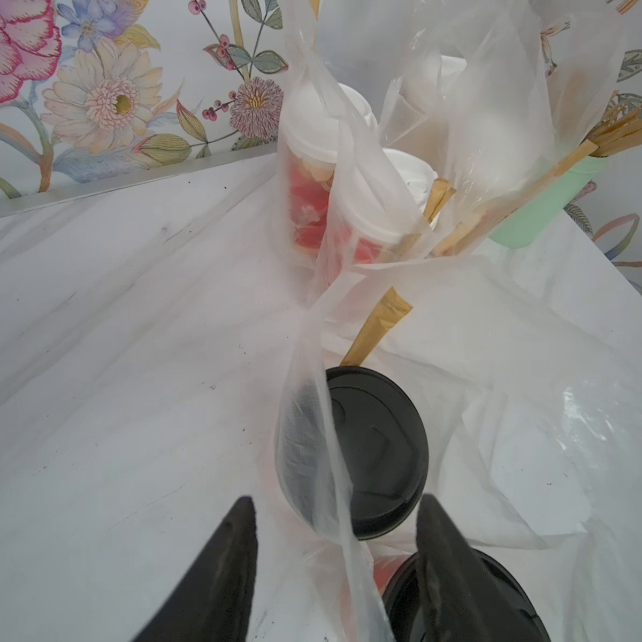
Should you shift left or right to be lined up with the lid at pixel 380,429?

Right

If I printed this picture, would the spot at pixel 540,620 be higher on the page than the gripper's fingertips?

No

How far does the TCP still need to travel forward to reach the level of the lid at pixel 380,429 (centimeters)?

Approximately 9.3 centimeters

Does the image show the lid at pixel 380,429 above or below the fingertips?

Above

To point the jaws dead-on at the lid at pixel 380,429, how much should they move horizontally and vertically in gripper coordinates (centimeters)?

2.4 centimeters right; 6.0 centimeters down

